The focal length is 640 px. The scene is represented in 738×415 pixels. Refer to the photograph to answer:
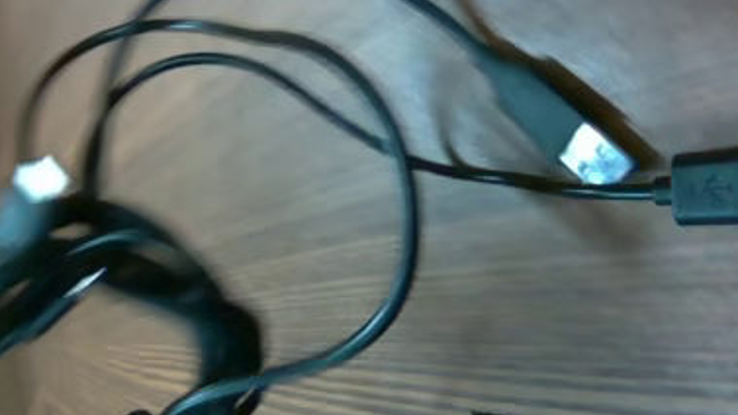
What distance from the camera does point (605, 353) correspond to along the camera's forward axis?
0.519ft

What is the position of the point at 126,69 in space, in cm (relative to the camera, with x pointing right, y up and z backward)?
(-14.6, 8.3, -37.1)

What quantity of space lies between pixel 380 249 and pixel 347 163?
0.03m

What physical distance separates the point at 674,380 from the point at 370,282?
10.2cm

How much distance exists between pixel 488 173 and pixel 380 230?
5.0 cm

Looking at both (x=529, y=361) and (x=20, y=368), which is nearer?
(x=529, y=361)

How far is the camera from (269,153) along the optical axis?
0.26 m

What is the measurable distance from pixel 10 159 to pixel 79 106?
269mm

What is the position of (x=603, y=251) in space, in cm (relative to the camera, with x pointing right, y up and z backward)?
(5.5, -1.0, -15.5)

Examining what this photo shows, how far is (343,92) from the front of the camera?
22.0 cm

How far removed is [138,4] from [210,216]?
0.13 meters

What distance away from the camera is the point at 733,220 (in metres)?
0.13

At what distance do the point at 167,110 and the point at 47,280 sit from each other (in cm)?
21.1

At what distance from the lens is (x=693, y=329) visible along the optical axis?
142 millimetres

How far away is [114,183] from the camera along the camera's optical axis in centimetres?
41.2

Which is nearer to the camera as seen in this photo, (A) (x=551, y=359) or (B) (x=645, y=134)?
(B) (x=645, y=134)

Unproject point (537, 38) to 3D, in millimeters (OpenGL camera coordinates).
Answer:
(42, 42, -162)

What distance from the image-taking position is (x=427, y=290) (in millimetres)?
202

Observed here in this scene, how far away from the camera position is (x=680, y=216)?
13.1 centimetres

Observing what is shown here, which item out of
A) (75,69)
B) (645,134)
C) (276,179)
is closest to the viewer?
(645,134)

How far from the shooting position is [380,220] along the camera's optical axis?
214mm

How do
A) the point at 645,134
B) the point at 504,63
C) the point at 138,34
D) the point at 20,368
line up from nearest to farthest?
the point at 645,134 → the point at 504,63 → the point at 138,34 → the point at 20,368
